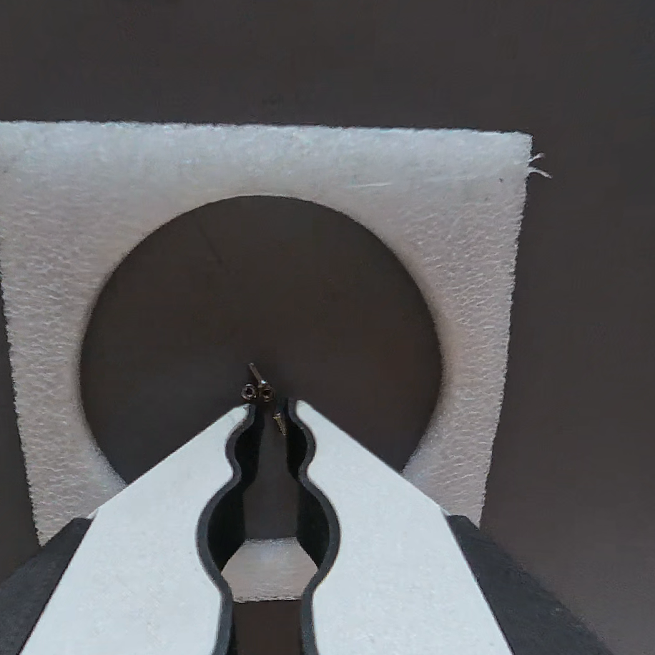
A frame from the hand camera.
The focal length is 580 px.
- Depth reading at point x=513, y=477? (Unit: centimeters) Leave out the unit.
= 16.8
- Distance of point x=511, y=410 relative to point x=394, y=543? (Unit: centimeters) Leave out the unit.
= 9.0
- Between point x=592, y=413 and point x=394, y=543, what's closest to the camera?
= point x=394, y=543
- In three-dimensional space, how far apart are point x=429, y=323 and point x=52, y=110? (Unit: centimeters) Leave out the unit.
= 10.1
